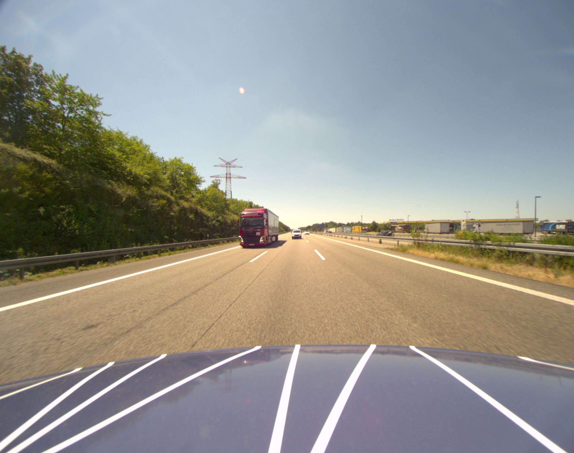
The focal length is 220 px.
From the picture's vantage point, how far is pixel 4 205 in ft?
34.7

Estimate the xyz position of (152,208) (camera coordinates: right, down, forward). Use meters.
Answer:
(-11.95, -1.61, 20.67)

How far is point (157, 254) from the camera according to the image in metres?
18.7

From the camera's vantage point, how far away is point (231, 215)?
161ft

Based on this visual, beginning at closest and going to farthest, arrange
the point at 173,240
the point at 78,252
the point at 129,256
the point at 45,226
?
the point at 45,226 → the point at 78,252 → the point at 129,256 → the point at 173,240

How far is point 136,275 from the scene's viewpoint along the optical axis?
30.7ft

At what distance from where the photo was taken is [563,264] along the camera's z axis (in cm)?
643

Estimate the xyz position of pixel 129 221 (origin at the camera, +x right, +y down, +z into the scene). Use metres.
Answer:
(-11.98, -0.32, 17.74)

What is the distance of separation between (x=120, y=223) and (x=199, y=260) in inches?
326

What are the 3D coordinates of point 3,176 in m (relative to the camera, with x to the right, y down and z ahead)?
(-12.62, -2.22, 10.71)

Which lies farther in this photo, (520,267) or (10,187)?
(10,187)

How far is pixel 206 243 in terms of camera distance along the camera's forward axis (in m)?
23.9

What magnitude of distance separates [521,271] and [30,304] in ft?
47.8

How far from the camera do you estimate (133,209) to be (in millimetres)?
18090

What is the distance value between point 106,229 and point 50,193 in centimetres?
348

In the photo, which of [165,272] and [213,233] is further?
[213,233]

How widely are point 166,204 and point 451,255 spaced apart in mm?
24798

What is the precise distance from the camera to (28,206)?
11417mm

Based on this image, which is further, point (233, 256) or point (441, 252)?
point (233, 256)

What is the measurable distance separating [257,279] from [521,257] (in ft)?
32.6

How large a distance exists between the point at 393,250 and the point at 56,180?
20225 millimetres

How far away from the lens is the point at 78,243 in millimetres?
13319

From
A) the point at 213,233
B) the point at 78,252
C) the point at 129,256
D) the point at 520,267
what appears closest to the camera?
the point at 520,267
